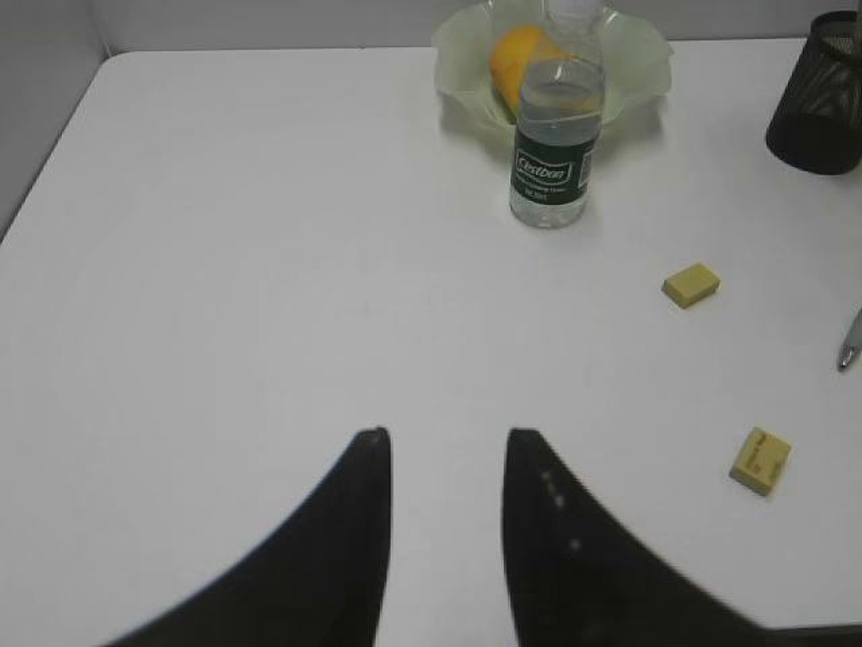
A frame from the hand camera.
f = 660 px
Operator: Between the yellow eraser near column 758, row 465 and the image centre, which has the larger pixel x-coordinate, the centre or the object?
Robot: the object
Operator: To keep the bottle near column 563, row 77 from colliding with the yellow eraser, which sideways direction in the image should it not be moved, left or right?
Robot: right
Operator: If paint floods the photo upward from the bottom, does the yellow eraser stay clear of it longer than the bottle near column 563, row 77?
Robot: no
Operator: Treated as a south-up map, would the bottle near column 563, row 77 lie to the south of the yellow eraser?
Robot: yes
